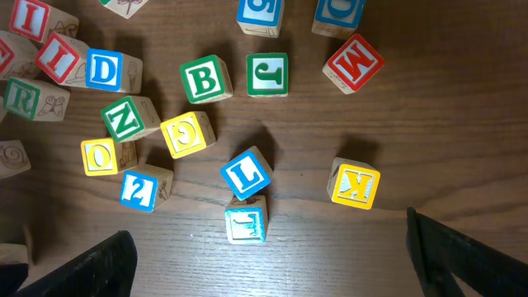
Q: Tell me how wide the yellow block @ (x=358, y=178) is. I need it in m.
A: 0.030 m.
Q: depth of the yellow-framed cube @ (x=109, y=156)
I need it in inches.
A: 8.5 in.
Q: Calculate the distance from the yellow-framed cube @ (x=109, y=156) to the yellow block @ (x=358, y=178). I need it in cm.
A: 19.6 cm.
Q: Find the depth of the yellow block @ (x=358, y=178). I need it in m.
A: 0.197 m.
